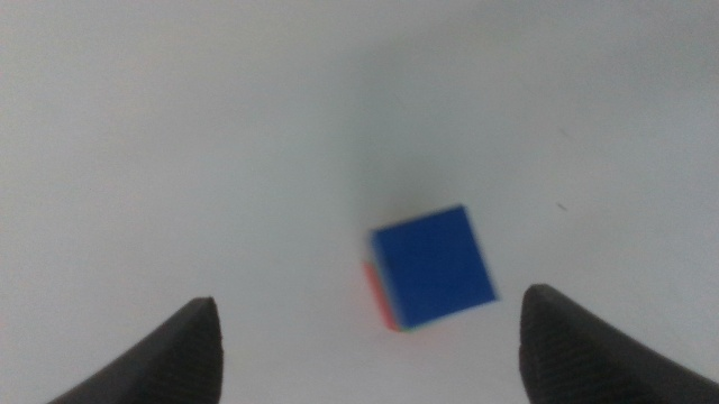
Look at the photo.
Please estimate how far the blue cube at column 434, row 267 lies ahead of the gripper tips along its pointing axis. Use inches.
5.4 in
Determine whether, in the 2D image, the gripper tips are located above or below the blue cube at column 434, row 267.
below
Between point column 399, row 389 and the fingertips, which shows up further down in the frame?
point column 399, row 389
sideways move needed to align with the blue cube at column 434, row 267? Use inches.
1.4 in right
